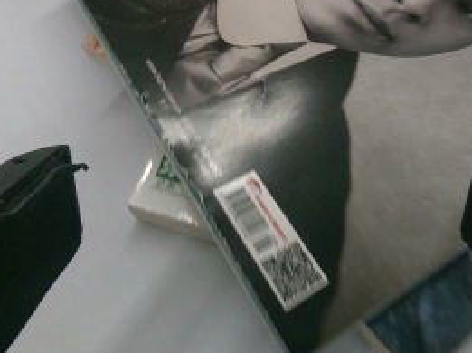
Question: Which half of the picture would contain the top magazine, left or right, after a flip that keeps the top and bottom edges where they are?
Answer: left

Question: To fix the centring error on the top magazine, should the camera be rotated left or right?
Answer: right

